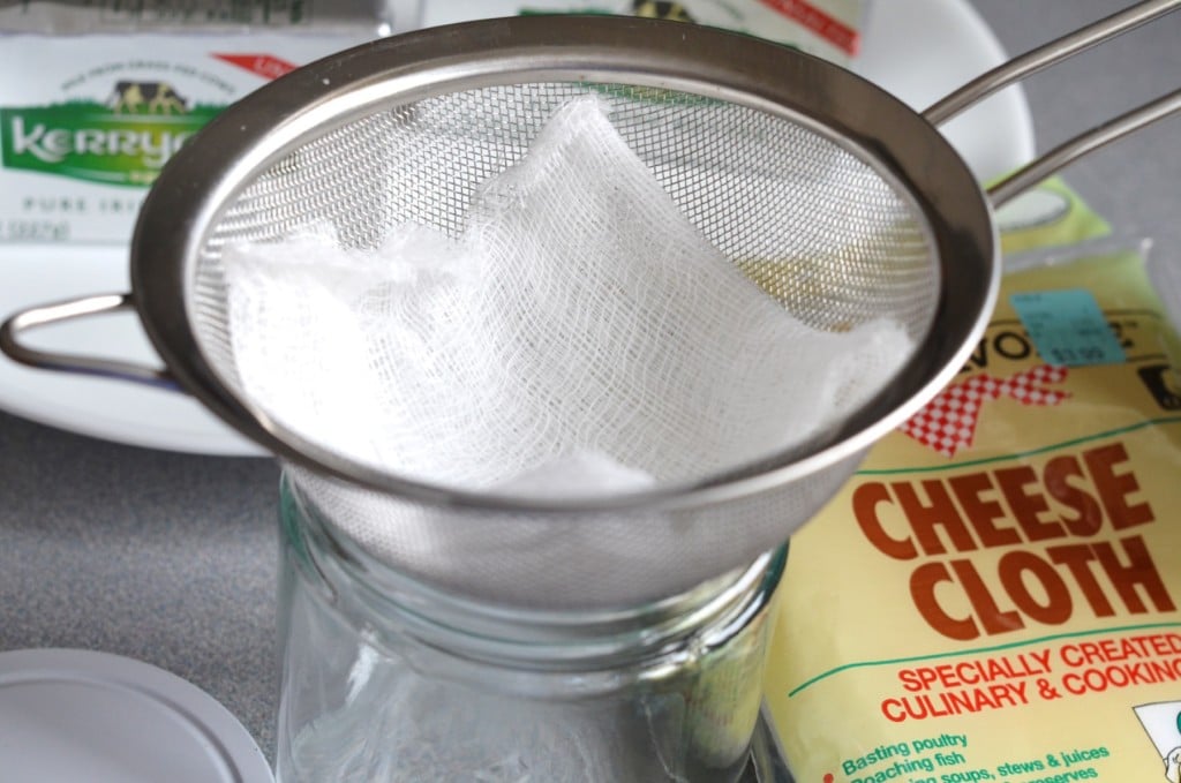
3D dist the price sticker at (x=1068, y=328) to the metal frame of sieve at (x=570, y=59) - 139 mm
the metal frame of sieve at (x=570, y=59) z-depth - 355 mm
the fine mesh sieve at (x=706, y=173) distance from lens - 374 mm
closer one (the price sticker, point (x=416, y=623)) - Point (x=416, y=623)
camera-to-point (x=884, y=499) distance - 402 mm
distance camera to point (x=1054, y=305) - 443 mm
